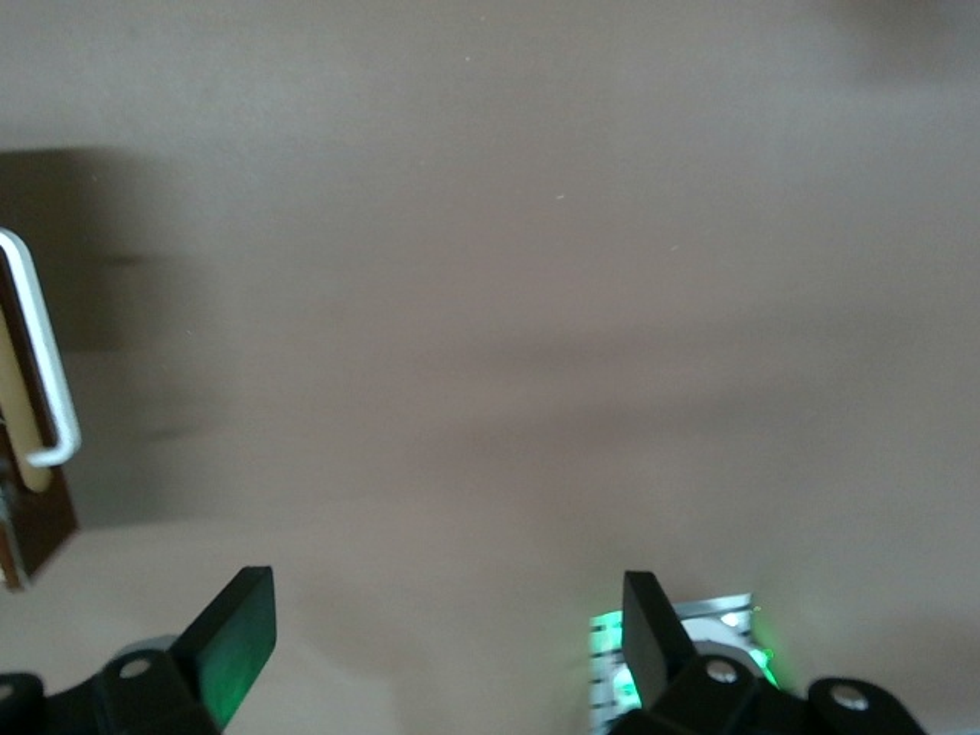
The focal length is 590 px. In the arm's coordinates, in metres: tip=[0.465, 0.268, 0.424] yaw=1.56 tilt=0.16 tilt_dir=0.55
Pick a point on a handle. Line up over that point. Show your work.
Handle: at (19, 256)
Going straight down, the gripper lands at: (438, 320)
Error right in the picture ≈ -0.275 m
Error up in the picture ≈ 0.077 m
Picture right, in the arm's axes = (cos(yaw), sin(yaw)) = (cos(1.56), sin(1.56)) = (0.011, 1.000)
Picture up, in the arm's axes = (-sin(yaw), cos(yaw)) = (-1.000, 0.011)
Move = error right × picture right + error up × picture up = -0.275 × (0.011, 1.000) + 0.077 × (-1.000, 0.011) = (-0.080, -0.274) m
Target = tip + move = (0.465, 0.268) + (-0.080, -0.274) = (0.385, -0.006) m
Length of the move = √((-0.080)² + (-0.274)²) = 0.285 m
Lined up before moving (within 0.02 m)? 0.285 ≥ 0.02, so no
